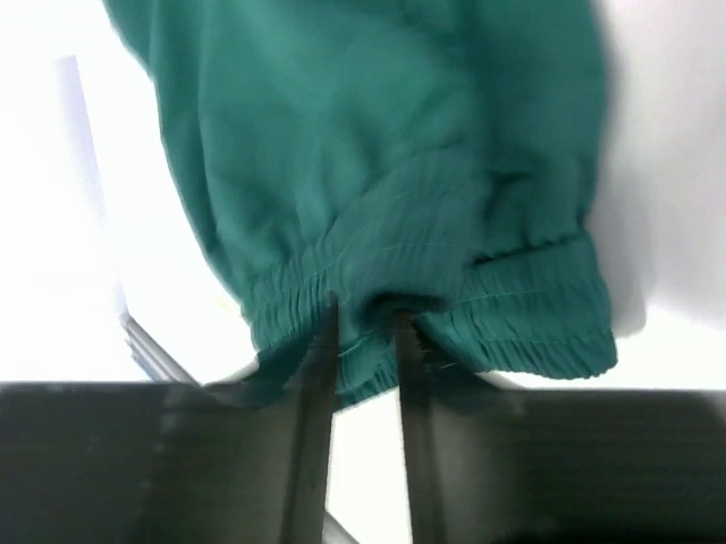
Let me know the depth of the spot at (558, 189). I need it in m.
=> The spot at (558, 189) sits about 0.157 m away.
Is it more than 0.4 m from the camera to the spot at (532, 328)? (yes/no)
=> No
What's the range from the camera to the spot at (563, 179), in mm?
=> The depth is 156 mm.
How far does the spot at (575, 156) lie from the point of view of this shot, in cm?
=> Approximately 15.4 cm.
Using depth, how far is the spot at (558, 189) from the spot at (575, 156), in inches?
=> I'd say 0.5 in.
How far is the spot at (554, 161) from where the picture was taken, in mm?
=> About 156 mm.
